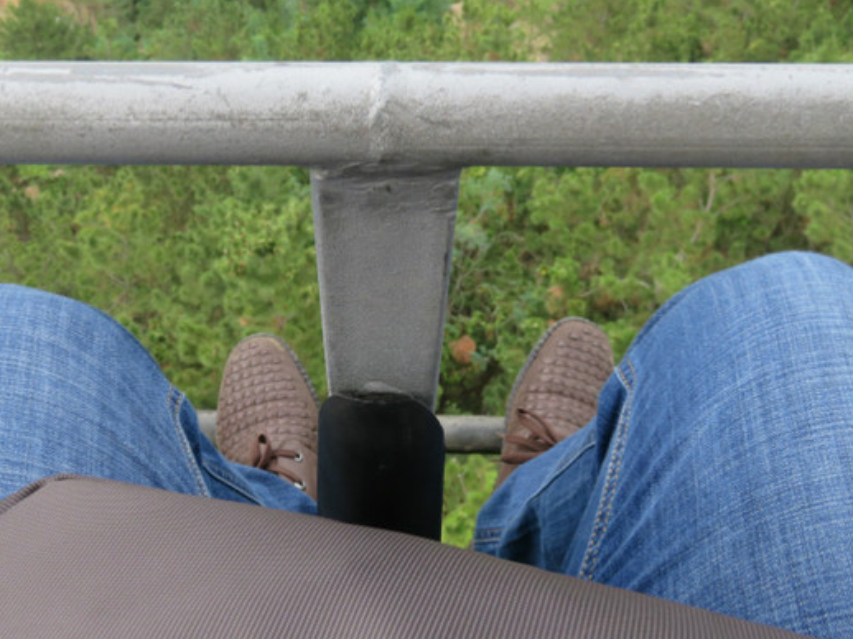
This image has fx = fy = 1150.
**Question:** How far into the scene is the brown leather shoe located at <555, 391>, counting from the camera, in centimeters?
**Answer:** 96.2 cm

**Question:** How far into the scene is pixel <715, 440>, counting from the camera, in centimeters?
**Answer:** 56.9 cm

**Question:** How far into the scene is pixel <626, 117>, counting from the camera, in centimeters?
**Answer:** 39.8 cm

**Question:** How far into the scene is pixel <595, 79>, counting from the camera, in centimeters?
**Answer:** 39.7 cm

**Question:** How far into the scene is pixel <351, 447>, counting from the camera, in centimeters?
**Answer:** 52.3 cm

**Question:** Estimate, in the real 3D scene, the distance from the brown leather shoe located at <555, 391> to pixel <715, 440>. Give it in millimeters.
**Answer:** 395 mm

